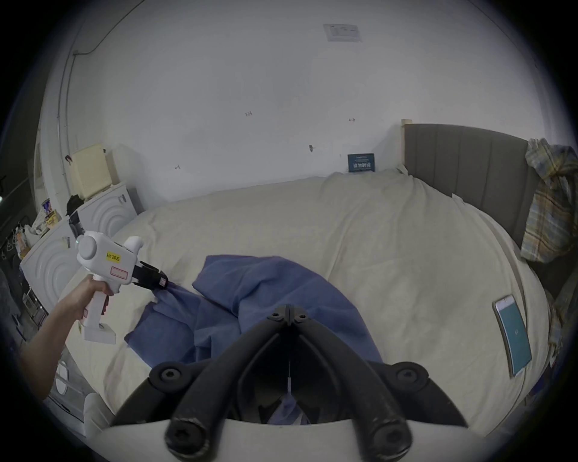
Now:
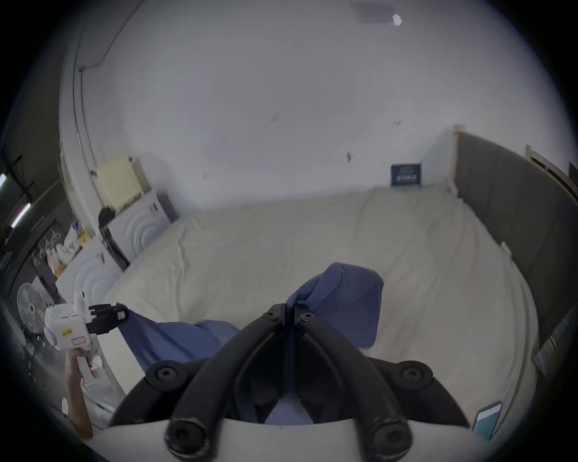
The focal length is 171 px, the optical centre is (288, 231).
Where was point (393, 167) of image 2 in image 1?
[349, 156]
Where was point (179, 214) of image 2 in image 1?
[146, 208]
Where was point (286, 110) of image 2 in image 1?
[259, 106]
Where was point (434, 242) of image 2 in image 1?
[389, 197]
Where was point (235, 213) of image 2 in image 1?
[204, 198]
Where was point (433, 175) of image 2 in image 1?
[386, 163]
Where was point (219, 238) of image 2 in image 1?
[189, 215]
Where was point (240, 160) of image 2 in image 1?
[212, 150]
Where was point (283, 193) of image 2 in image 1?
[250, 182]
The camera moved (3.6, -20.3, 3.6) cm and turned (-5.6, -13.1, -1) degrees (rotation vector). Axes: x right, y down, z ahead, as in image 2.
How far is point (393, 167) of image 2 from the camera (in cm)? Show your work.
In image 1: (349, 156)
Lens distortion: too large to triangulate
Estimated depth ≈ 76.2 cm
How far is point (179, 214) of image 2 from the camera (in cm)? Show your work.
In image 1: (146, 208)
Lens distortion: too large to triangulate
Estimated depth ≈ 152.4 cm
